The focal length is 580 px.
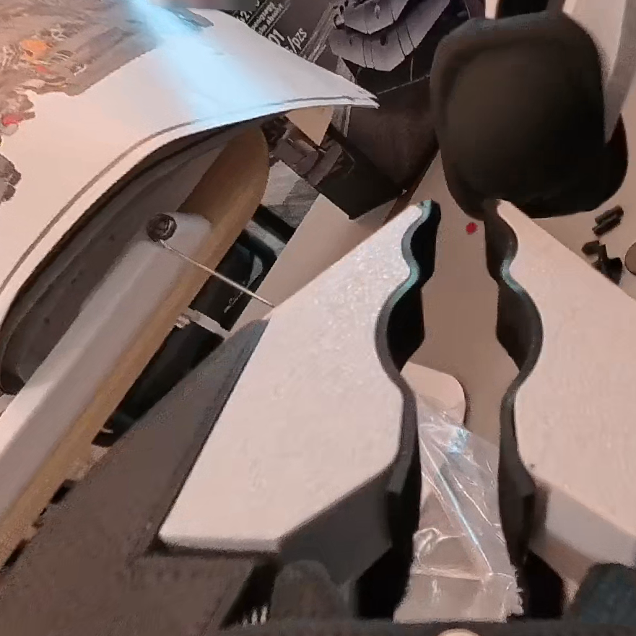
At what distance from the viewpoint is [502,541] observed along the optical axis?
260 mm

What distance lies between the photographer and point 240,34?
0.325 m

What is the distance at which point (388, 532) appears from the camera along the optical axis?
7.5cm

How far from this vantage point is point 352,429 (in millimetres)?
78

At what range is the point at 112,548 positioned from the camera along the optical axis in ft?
0.237

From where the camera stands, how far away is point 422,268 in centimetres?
11.5

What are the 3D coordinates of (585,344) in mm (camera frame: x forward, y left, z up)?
(82, -41, -4)

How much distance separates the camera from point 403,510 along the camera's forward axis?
0.074 m

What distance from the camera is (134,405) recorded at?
4.279 ft

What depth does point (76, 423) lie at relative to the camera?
26.2 cm
